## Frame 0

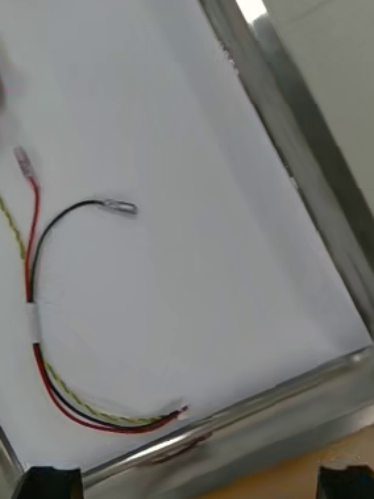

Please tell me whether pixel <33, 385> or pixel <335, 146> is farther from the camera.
Pixel <33, 385>
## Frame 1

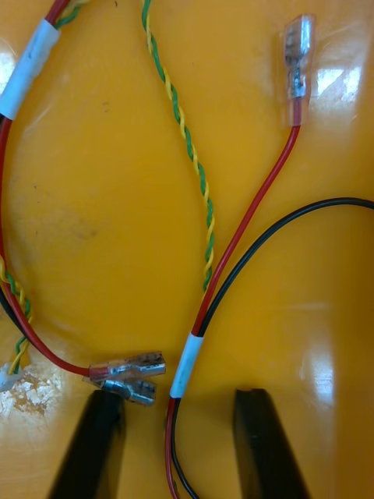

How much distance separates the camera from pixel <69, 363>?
~9.0 cm
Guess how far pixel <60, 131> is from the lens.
~8.0 cm
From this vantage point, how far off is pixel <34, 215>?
~8.6 cm
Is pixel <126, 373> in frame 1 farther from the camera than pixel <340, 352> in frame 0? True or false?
False
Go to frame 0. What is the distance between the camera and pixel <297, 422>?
~26.2 cm
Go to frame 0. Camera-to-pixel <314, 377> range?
~27.5 cm
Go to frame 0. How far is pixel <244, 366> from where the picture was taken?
~28.2 cm
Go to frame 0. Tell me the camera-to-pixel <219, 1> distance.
~25.1 cm
